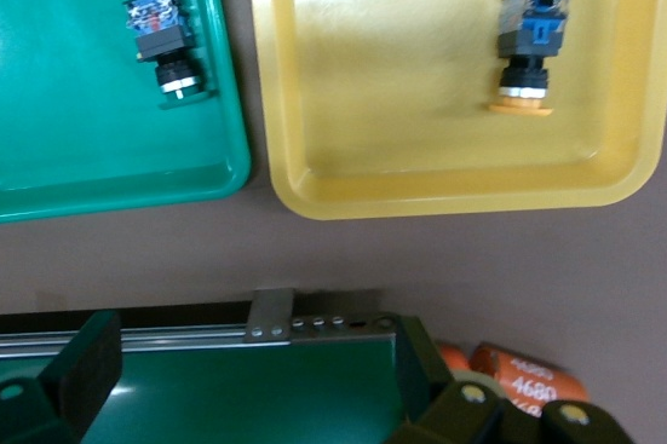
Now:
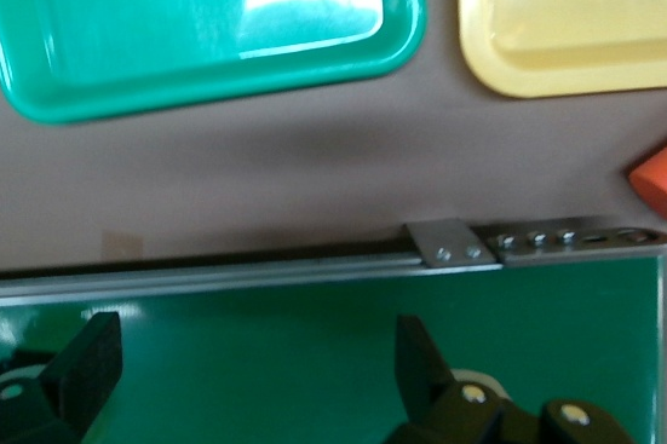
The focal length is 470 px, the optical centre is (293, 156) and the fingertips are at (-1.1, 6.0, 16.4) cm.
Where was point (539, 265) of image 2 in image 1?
[313, 344]
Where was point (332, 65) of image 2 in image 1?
[184, 193]
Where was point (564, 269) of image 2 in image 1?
[330, 347]
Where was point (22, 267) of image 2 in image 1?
out of view
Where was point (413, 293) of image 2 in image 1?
[232, 360]
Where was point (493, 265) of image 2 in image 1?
[285, 342]
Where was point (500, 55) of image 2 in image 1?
[300, 191]
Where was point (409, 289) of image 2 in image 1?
[230, 357]
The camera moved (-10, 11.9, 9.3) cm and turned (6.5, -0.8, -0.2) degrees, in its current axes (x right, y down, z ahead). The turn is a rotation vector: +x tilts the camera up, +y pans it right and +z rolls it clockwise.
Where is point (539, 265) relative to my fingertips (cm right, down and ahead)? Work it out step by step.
Same point in image 1: (313, 344)
Lens distortion: small
Without the rotation = (313, 344) rotated by (-6.5, 0.8, 0.2) degrees = (320, 409)
Shift in x = 320 - 539 = -219 px
Pixels from centre = 320 - 293 = 27 px
Depth = (focal length · move right - pixels from centre · move ahead) / shift = (470 · (-10) - 27 · 9.3) / (-219) = (-4700 - 251.1) / (-219) = -4951.1 / (-219) = 22.6 cm
Right of the camera = (x - centre x) · depth / focal length = (539 - 293) · 22.6 / 470 = 11.8 cm
Down from the camera = (y - centre y) · depth / focal length = (265 - 156) · 22.6 / 470 = 5.2 cm
From the fingertips = (right, down, depth) - fingertips = (11.8, 5.2, 22.6) - (-1.1, 6.0, 16.4) = (12.9, -0.8, 6.2) cm
Between the fingers? no
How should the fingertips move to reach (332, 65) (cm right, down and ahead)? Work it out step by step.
Same point in image 1: (184, 193)
Lens distortion: small
Without the rotation = (184, 193) rotated by (-6.5, 0.8, 0.2) degrees = (189, 247)
Shift in y = 247 - 65 = 182 px
Pixels from centre = 247 - 156 = 91 px
Depth = (focal length · move down - pixels from centre · move ahead) / shift = (470 · 11.9 - 91 · 9.3) / 182 = (5593 - 846.3) / 182 = 4746.7 / 182 = 26.1 cm
Right of the camera = (x - centre x) · depth / focal length = (332 - 293) · 26.1 / 470 = 2.2 cm
Down from the camera = (y - centre y) · depth / focal length = (65 - 156) · 26.1 / 470 = -5.1 cm
From the fingertips = (right, down, depth) - fingertips = (2.2, -5.1, 26.1) - (-1.1, 6.0, 16.4) = (3.3, -11.1, 9.7) cm
Between the fingers? no
